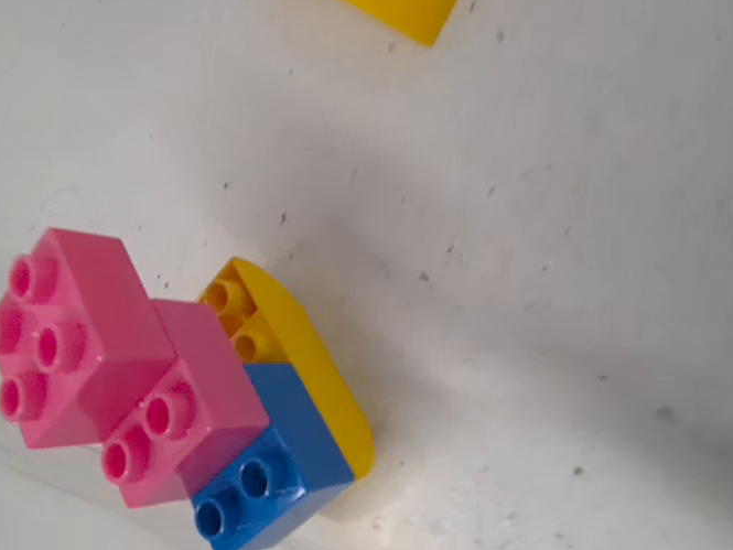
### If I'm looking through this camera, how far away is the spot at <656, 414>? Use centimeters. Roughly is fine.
16 cm

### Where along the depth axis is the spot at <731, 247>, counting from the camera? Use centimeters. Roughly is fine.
16 cm

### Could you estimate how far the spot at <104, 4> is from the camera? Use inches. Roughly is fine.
10 in

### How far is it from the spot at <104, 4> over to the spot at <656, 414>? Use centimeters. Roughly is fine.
22 cm

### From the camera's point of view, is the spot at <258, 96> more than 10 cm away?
yes

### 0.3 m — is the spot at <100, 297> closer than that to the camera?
yes

